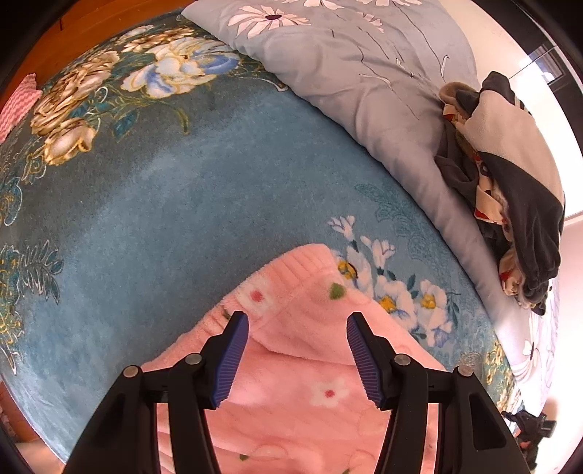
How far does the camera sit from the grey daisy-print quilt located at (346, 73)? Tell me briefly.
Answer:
Its depth is about 225 mm.
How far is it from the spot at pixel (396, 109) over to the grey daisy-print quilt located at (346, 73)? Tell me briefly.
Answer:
89 mm
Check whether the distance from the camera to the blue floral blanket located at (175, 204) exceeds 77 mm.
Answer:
yes
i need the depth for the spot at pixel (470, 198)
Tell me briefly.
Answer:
The depth is 225 mm.
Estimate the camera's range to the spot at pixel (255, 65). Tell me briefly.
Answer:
It's roughly 260 mm from the lens.
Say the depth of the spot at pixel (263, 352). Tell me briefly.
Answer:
About 161 mm from the camera.
